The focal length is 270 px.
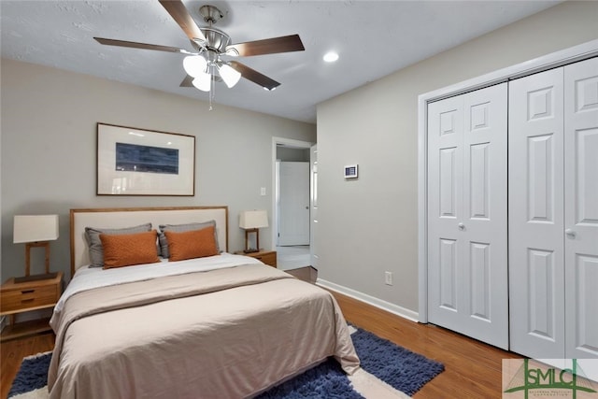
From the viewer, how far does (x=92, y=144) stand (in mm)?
2936

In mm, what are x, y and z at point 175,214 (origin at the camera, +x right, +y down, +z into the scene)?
(-1491, 180, 3311)

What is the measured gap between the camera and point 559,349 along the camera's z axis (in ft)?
6.22

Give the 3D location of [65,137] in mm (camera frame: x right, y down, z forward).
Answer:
(-2368, -626, 2793)

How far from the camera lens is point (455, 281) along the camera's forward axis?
2.44m

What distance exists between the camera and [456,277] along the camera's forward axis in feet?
7.98

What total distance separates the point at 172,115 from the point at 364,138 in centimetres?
238

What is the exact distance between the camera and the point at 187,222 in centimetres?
338

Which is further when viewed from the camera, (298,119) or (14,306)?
(298,119)

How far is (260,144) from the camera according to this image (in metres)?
4.18

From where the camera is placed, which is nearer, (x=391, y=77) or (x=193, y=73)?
(x=193, y=73)

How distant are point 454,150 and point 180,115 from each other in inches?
123

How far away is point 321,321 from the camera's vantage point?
6.30 feet

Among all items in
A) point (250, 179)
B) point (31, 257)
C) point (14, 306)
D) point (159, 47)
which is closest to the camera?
point (159, 47)

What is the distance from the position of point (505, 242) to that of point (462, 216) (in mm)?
367

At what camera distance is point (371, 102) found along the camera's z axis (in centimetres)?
310

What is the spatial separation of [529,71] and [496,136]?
0.49 metres

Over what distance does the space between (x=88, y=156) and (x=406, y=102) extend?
3.36m

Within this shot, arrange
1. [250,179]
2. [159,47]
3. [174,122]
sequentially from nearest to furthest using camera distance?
[159,47] → [174,122] → [250,179]

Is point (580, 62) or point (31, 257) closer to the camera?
point (580, 62)

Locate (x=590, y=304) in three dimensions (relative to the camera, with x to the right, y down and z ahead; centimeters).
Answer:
(188, 68, 178)

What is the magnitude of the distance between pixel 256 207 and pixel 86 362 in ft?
9.99

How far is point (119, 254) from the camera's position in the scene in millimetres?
2535
